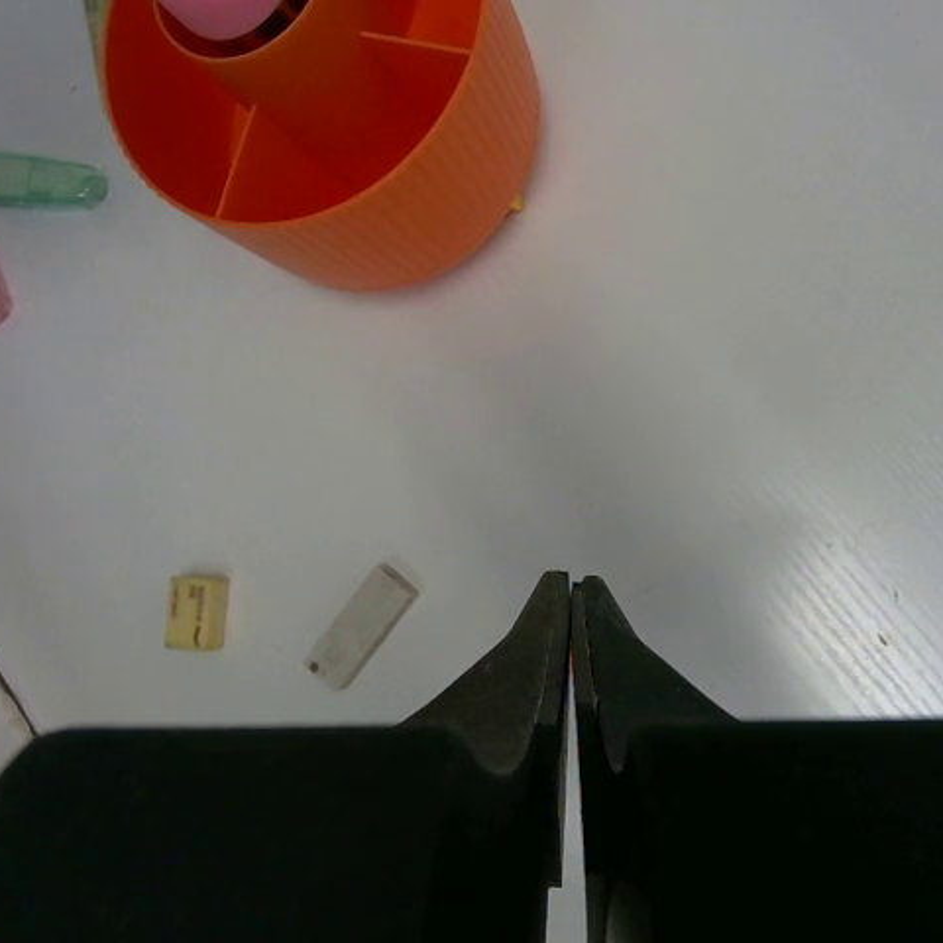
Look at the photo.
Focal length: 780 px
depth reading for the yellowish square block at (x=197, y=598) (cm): 34
